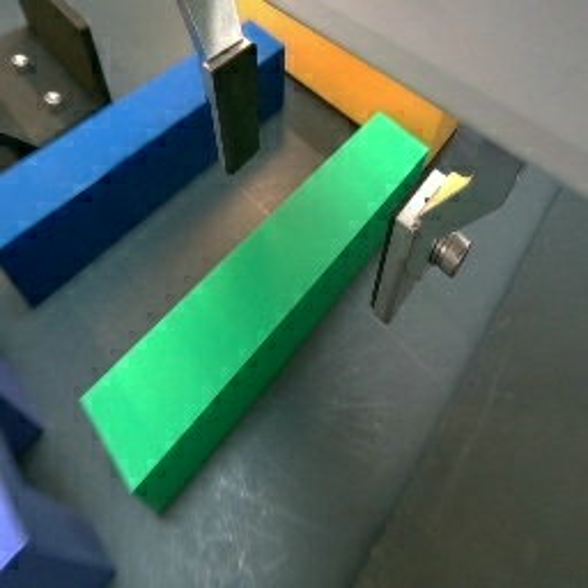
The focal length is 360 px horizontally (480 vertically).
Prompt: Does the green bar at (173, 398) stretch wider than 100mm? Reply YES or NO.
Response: NO

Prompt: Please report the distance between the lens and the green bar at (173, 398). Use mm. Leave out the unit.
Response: 140

